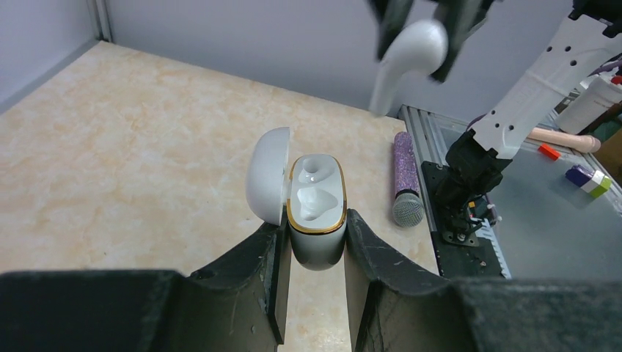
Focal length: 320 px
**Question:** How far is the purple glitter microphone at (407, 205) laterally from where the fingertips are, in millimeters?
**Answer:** right 147

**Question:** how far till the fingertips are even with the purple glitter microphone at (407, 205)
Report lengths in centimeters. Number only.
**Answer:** 21

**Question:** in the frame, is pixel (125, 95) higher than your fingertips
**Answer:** yes

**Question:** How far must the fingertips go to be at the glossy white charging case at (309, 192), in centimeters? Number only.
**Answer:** 3

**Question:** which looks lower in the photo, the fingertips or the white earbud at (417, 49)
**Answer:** the fingertips

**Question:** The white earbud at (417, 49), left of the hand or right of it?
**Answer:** right

